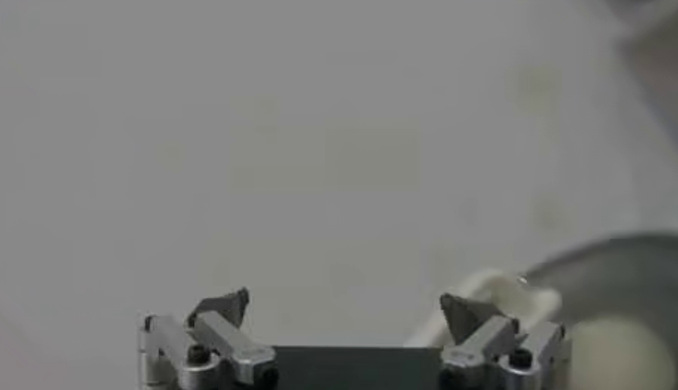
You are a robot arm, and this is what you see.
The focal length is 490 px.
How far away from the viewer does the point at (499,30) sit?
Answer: About 779 millimetres.
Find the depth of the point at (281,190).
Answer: About 657 millimetres.
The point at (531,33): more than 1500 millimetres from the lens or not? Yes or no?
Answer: No.
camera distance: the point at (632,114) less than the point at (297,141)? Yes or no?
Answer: No.
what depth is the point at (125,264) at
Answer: About 596 millimetres.
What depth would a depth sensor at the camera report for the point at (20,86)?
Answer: About 591 millimetres.
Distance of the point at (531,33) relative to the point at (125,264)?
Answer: About 700 millimetres.
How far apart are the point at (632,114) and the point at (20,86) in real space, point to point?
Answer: About 911 millimetres.
